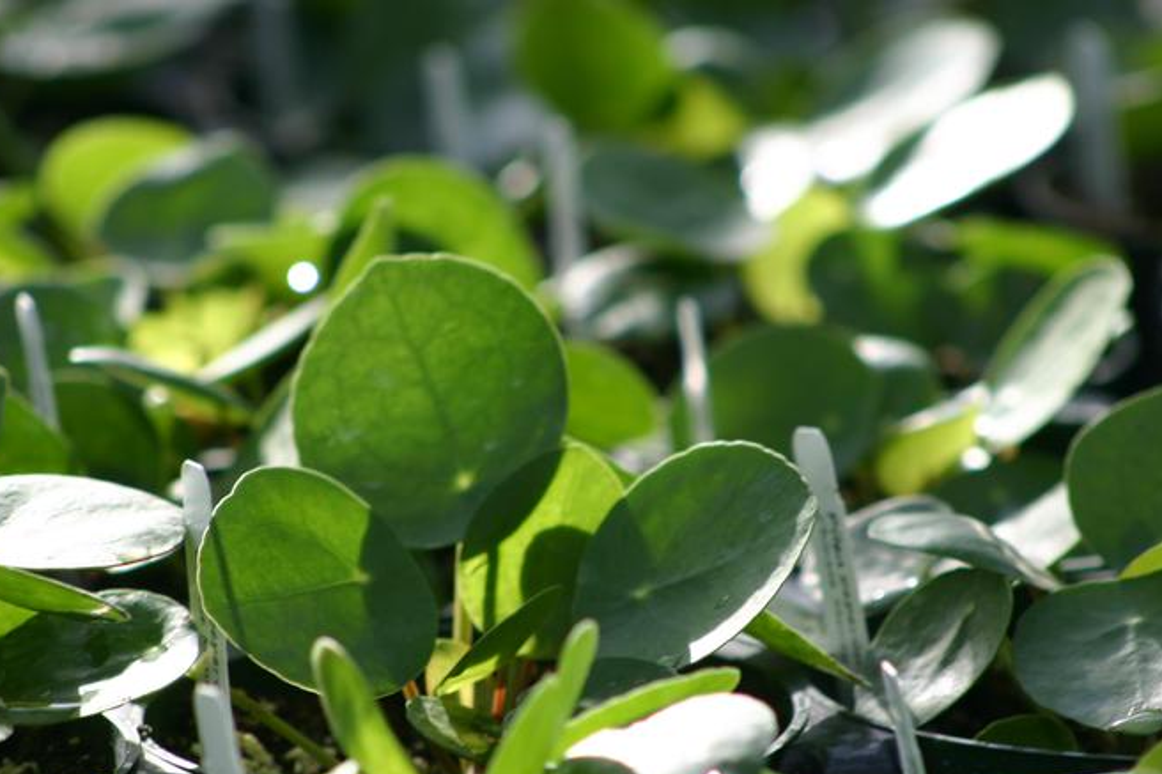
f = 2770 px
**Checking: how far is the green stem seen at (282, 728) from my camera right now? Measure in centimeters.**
64.5 centimetres

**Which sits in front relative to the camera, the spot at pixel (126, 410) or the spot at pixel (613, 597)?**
The spot at pixel (613, 597)

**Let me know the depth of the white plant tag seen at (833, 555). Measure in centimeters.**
67.6 centimetres

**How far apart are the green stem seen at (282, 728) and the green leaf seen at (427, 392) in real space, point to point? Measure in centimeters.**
8.7 centimetres

